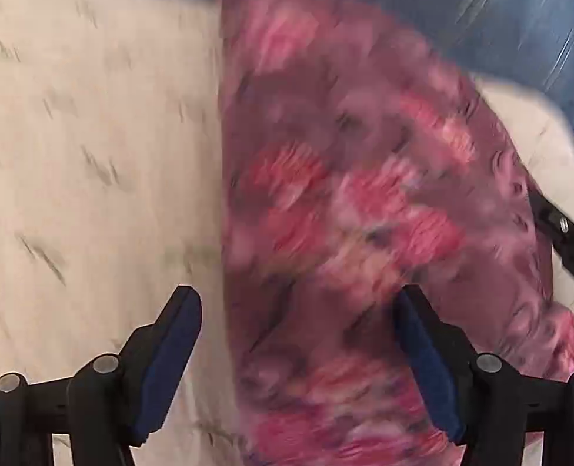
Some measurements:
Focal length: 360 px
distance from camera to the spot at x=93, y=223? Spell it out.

fourteen centimetres

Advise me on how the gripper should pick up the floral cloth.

Pinch a raised fold of the cloth gently between the fingers and lift slowly so it doesn't snag or slip.

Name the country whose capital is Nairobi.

Nairobi is the capital of Kenya.

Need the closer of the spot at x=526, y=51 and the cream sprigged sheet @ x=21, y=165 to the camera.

the cream sprigged sheet @ x=21, y=165

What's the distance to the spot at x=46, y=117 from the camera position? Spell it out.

fifteen centimetres

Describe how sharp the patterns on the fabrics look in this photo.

Blurry and smeared

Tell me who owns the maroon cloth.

I can't tell who owns the maroon cloth from a photo.

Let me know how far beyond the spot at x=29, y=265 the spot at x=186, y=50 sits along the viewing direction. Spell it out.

seven centimetres

